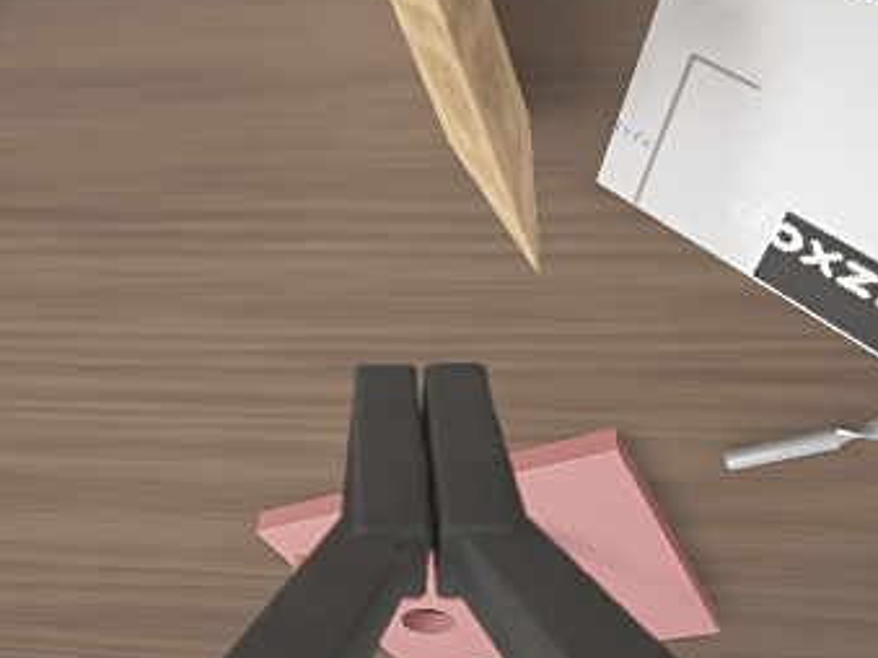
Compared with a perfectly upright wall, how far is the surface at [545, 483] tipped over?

Around 89 degrees.

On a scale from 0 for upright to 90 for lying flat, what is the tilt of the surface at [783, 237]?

Around 48 degrees.

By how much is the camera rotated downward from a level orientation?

Around 45 degrees.

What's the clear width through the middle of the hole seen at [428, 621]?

Around 26 mm.

